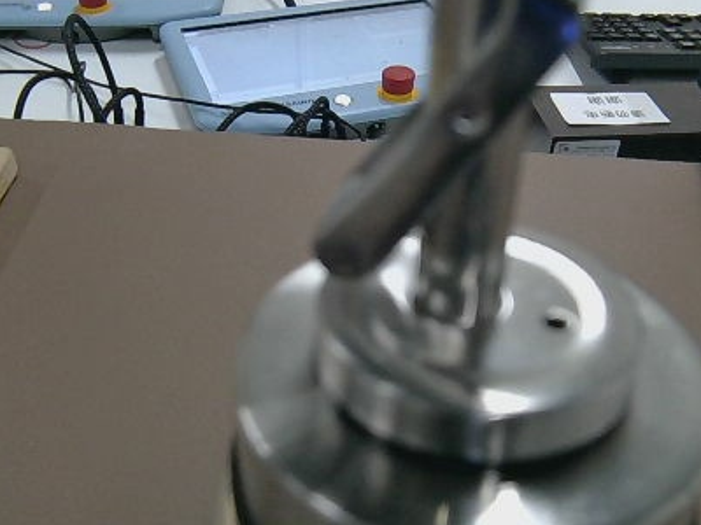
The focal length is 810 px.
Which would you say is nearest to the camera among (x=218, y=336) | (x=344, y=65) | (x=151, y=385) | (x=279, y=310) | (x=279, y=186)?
(x=279, y=310)

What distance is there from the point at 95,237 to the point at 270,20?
46.8cm

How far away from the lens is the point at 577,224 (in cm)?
44.6

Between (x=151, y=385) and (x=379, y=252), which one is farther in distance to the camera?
(x=151, y=385)

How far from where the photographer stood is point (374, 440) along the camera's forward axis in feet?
0.531

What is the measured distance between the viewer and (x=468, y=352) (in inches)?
6.38

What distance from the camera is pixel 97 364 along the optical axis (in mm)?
355

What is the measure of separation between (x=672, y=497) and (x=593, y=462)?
1.7cm

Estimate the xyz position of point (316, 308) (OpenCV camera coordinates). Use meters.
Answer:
(-0.008, 0.011, 0.192)

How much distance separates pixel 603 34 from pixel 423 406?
76.7 centimetres

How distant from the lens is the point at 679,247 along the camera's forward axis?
43.4 centimetres

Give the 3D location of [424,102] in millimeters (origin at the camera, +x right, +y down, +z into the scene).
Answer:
(13, -29, 147)

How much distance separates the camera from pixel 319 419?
0.548 feet

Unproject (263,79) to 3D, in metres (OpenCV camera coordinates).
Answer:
(-0.077, -0.163, 0.731)

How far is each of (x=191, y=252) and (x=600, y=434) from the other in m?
0.287

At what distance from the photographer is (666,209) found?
0.461m

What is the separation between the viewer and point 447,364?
0.159 meters

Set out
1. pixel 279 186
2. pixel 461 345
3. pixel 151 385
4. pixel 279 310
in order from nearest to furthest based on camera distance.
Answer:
pixel 461 345 → pixel 279 310 → pixel 151 385 → pixel 279 186

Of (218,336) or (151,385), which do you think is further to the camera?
(218,336)

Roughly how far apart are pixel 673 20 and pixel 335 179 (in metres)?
0.573

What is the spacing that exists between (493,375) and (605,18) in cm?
80.7

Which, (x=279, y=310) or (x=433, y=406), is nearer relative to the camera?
(x=433, y=406)

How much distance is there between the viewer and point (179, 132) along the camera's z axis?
50.7 cm
